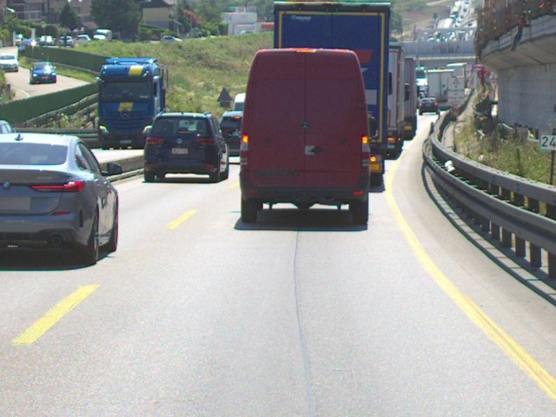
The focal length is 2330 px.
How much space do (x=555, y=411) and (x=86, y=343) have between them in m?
4.65

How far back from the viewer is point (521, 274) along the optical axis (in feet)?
82.7

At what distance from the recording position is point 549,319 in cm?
1938

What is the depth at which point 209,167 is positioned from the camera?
178 feet

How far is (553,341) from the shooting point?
56.9ft

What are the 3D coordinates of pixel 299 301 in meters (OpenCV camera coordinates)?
(0.19, 0.80, 20.35)

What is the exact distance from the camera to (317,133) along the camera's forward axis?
34.2m

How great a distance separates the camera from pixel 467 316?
1952 centimetres

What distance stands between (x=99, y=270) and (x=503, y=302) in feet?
18.1

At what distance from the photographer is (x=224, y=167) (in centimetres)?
5369

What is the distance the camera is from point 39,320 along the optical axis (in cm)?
1844

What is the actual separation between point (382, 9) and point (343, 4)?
89 centimetres

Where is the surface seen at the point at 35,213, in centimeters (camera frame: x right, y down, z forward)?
(-250, 5, 2411)

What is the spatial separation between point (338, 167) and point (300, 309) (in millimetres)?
14606

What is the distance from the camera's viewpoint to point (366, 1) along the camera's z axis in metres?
51.1

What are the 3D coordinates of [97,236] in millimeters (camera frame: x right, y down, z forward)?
(-1886, 296, 24454)
